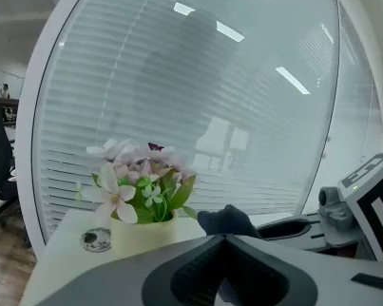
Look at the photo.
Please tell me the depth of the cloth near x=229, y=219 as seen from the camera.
12.6cm
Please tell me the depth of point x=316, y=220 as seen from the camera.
10.5cm
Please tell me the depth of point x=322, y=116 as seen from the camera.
51.0cm
